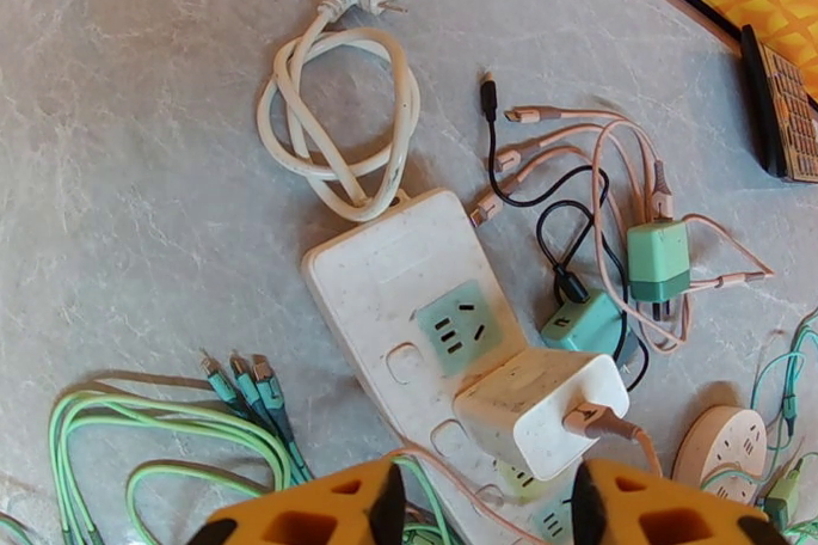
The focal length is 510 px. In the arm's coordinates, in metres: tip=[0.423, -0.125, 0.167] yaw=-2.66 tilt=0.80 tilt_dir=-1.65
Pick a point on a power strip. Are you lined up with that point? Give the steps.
Power strip: at (392, 270)
Where the gripper would land if lowered straight down: (327, 375)
Error right in the picture ~ 0.021 m
Error up in the picture ~ 0.050 m
Picture right, in the arm's axes = (cos(yaw), sin(yaw)) = (cos(-2.66), sin(-2.66)) = (-0.886, -0.463)
Picture up, in the arm's axes = (-sin(yaw), cos(yaw)) = (0.463, -0.886)
Move = error right * picture right + error up * picture up = 0.021 * (-0.886, -0.463) + 0.050 * (0.463, -0.886) = (0.005, -0.054) m
Goal = tip + move = (0.423, -0.125) + (0.005, -0.054) = (0.428, -0.179) m
Distance to move = sqrt(0.005**2 + (-0.054)**2) = 0.054 m
Lined up (within 0.02 m)? 0.054 >= 0.02, so no
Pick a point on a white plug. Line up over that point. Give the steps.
White plug: at (541, 408)
Where the gripper would land if lowered straight down: (327, 375)
Error right in the picture ~ 0.061 m
Error up in the picture ~ -0.005 m
Picture right, in the arm's axes = (cos(yaw), sin(yaw)) = (cos(-2.66), sin(-2.66)) = (-0.886, -0.463)
Picture up, in the arm's axes = (-sin(yaw), cos(yaw)) = (0.463, -0.886)
Move = error right * picture right + error up * picture up = 0.061 * (-0.886, -0.463) + (-0.005) * (0.463, -0.886) = (-0.056, -0.024) m
Goal = tip + move = (0.423, -0.125) + (-0.056, -0.024) = (0.367, -0.149) m
Distance to move = sqrt((-0.056)**2 + (-0.024)**2) = 0.061 m
Lined up already (within 0.02 m)? 0.061 >= 0.02, so no
